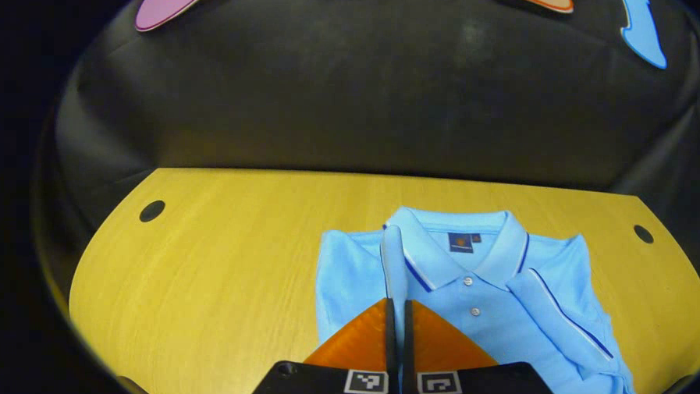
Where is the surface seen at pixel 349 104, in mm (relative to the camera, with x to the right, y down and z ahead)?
(-5, -124, 279)

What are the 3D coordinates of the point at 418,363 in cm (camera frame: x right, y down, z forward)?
(2.2, 7.2, 7.2)

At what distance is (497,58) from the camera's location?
0.201 metres

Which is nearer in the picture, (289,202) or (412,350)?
(412,350)

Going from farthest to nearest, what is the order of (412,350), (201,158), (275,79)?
(201,158), (275,79), (412,350)

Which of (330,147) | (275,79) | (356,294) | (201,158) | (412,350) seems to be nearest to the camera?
(412,350)

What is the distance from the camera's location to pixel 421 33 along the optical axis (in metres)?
0.205

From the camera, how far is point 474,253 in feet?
0.694

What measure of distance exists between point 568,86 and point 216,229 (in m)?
0.477

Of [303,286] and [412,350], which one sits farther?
[303,286]

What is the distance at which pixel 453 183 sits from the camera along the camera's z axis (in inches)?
12.61

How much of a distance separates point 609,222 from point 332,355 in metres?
0.412

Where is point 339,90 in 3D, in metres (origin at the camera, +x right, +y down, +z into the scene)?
(-0.017, -0.139, 0.268)

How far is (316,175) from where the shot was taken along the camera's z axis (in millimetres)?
349

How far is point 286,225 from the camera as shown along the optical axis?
0.267 meters

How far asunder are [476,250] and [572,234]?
15.2 cm

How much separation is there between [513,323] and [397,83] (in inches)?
11.58

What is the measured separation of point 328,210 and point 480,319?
0.667 feet

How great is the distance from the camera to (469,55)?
0.685ft

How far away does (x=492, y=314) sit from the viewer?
0.508ft

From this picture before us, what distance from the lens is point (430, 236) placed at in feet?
0.755

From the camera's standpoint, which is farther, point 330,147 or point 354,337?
point 330,147

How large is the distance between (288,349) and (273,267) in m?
0.088
